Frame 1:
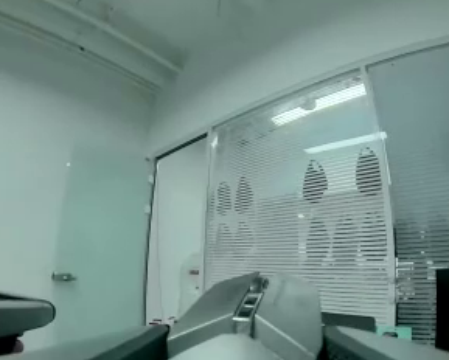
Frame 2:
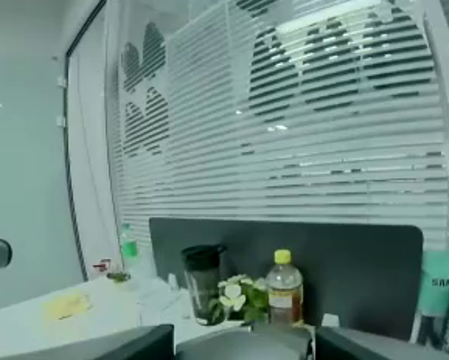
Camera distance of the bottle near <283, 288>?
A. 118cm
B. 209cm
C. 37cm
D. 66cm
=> C.
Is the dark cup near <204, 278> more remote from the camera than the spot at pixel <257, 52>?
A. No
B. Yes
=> A.
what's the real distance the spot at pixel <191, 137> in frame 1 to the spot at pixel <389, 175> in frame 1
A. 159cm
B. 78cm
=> A.
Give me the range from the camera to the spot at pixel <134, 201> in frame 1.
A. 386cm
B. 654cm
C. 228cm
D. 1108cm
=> C.
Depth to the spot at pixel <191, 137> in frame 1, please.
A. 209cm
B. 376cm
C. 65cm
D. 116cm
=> A.
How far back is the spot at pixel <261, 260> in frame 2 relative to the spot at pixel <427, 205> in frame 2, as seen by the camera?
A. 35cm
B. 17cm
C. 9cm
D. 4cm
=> B.
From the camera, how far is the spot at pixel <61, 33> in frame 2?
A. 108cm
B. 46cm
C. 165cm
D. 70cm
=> C.
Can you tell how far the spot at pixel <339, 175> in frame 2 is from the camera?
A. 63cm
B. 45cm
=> B.
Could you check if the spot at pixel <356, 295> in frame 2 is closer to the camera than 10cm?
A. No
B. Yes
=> A.
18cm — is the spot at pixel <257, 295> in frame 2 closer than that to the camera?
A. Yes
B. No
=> B.
